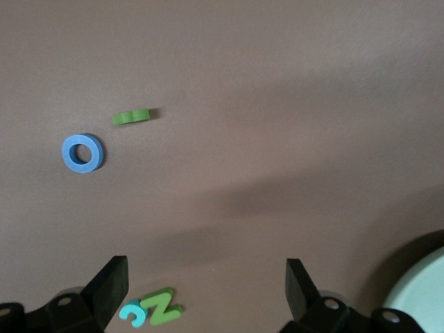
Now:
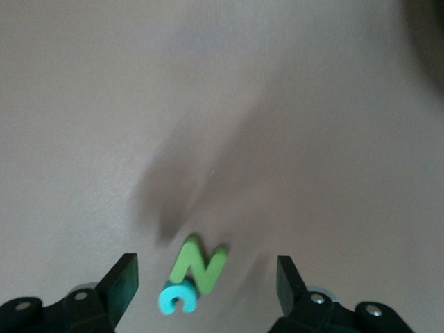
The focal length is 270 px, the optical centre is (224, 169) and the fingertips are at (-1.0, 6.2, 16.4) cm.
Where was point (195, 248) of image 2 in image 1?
[170, 298]
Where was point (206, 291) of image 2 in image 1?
[153, 323]
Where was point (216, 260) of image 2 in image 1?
[174, 313]
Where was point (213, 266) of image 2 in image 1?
[169, 314]
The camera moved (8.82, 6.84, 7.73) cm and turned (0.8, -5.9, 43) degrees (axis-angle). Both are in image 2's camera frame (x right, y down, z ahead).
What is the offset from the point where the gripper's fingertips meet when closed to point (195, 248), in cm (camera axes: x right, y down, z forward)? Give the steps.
In image 1: (170, 298)
Lens distortion: small
With the camera's turn undone = (170, 298) rotated by (-0.8, 5.9, -43) degrees = (300, 295)
Shift in x = 300 - 195 = 105 px
Pixels from centre = 300 - 224 = 76 px
Depth = (focal length × move right - pixels from centre × move ahead) / shift = (270 × 8.82 - 76 × 7.73) / 105 = (2381.4 - 587.48) / 105 = 1793.92 / 105 = 17.1 cm
Right of the camera = (x - centre x) × depth / focal length = (195 - 224) × 17.1 / 270 = -1.8 cm
Down from the camera = (y - centre y) × depth / focal length = (248 - 169) × 17.1 / 270 = 5.0 cm
From the fingertips = (right, down, depth) - fingertips = (-1.8, 5.0, 17.1) - (-1.0, 6.2, 16.4) = (-0.8, -1.2, 0.7) cm
Between the fingers? maybe
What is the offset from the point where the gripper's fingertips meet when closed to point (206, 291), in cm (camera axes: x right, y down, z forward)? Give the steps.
In image 1: (153, 323)
Lens distortion: small
With the camera's turn undone = (153, 323) rotated by (-0.8, 5.9, -43) degrees = (305, 325)
Shift in x = 305 - 206 = 99 px
Pixels from centre = 305 - 224 = 81 px
Depth = (focal length × move right - pixels from centre × move ahead) / shift = (270 × 8.82 - 81 × 7.73) / 99 = (2381.4 - 626.13) / 99 = 1755.27 / 99 = 17.7 cm
Right of the camera = (x - centre x) × depth / focal length = (206 - 224) × 17.7 / 270 = -1.2 cm
Down from the camera = (y - centre y) × depth / focal length = (291 - 169) × 17.7 / 270 = 8.0 cm
From the fingertips = (right, down, depth) - fingertips = (-1.2, 8.0, 17.7) - (-1.0, 6.2, 16.4) = (-0.2, 1.8, 1.3) cm
Between the fingers? no
